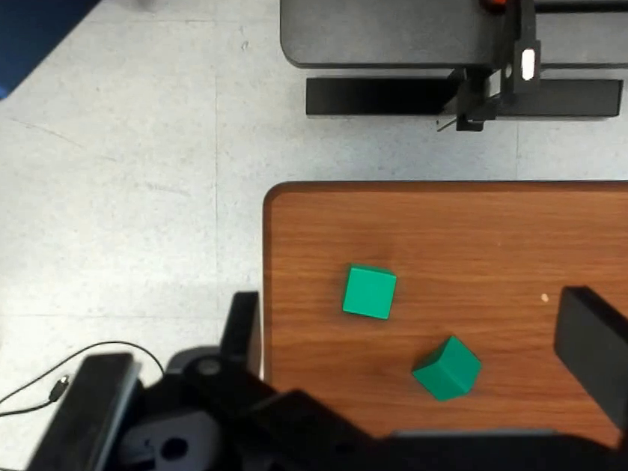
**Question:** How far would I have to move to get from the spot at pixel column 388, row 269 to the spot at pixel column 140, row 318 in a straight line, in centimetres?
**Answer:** Just about 89.6 centimetres.

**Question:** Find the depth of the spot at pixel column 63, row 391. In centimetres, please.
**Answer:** I'd estimate 118.0 centimetres.

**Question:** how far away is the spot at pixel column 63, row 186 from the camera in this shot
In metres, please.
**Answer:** About 1.159 metres from the camera.

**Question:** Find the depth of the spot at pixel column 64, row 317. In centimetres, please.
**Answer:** The spot at pixel column 64, row 317 sits about 116.9 centimetres away.

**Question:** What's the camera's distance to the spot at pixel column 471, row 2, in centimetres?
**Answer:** It's about 38.1 centimetres away.

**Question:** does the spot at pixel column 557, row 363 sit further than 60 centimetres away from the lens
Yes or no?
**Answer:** no

